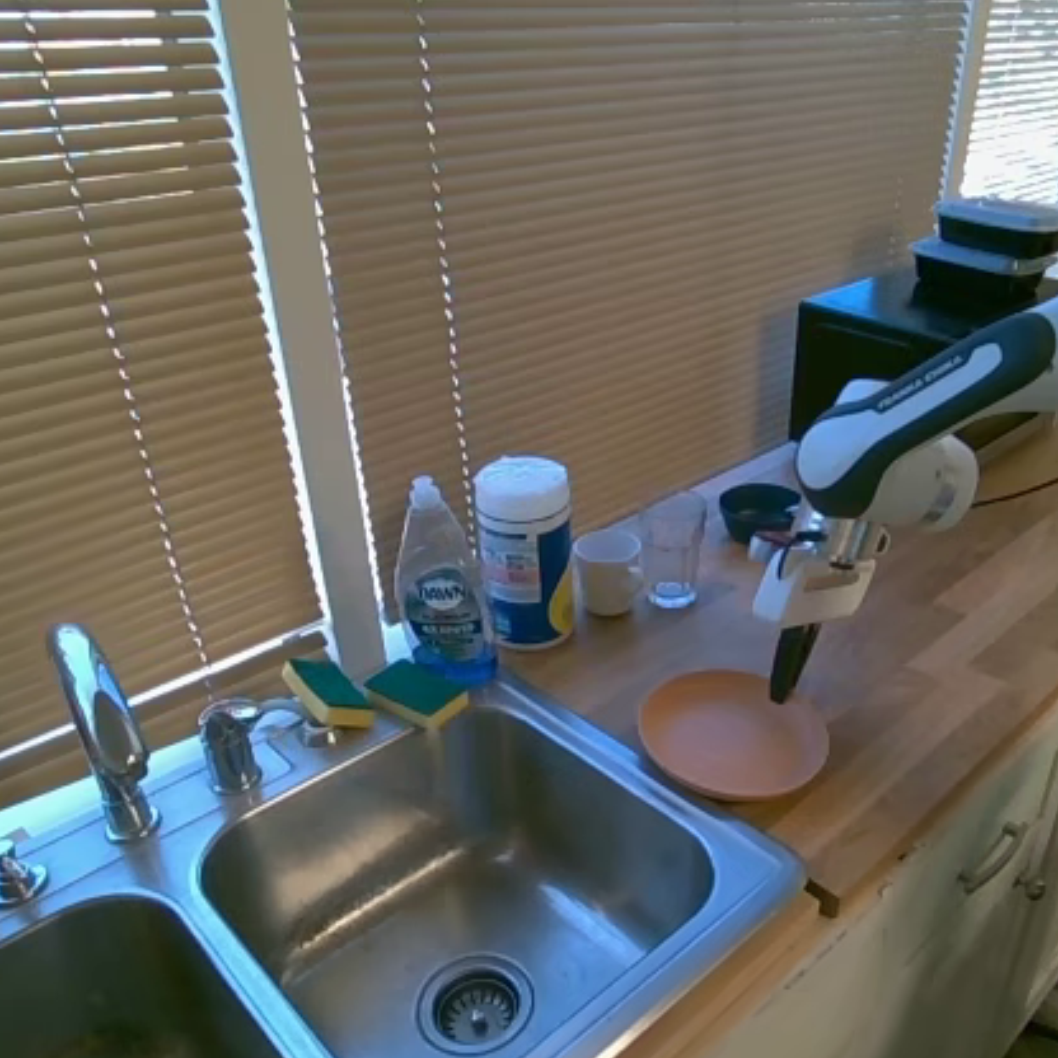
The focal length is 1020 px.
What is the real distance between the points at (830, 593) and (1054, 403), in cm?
33.7
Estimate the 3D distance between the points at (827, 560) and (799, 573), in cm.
5.7
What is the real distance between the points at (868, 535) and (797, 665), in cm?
16.0
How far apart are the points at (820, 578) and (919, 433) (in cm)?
24.0
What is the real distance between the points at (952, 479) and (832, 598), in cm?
20.4
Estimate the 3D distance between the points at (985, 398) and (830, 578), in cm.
30.8
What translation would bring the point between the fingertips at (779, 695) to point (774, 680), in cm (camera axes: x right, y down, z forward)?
-0.7, -1.7, -1.0
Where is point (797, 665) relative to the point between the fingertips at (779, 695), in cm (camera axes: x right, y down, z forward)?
1.5, -3.5, -2.2
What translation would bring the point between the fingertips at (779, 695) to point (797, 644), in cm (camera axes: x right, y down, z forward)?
1.2, -5.7, -3.8
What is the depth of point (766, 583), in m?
1.001
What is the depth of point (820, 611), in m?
1.064
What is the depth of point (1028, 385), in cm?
77.8
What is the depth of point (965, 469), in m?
0.932
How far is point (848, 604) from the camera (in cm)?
111.8
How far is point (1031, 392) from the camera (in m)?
0.782
